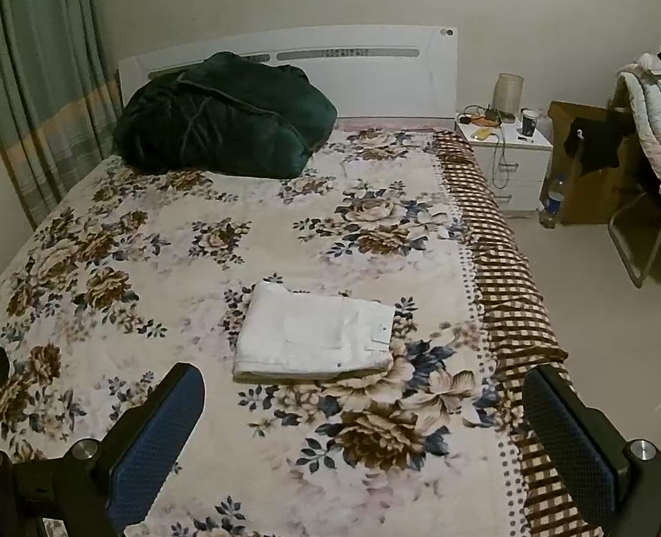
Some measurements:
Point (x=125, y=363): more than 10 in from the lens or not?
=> yes
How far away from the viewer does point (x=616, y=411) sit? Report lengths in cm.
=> Point (x=616, y=411) sits about 104.8 cm away.
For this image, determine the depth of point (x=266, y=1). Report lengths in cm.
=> Looks like 146.9 cm.
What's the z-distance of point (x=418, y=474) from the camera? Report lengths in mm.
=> I'd say 576 mm.
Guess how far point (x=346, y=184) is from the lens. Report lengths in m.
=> Approximately 1.294 m.
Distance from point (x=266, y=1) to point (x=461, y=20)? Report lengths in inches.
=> 36.7 in or so.
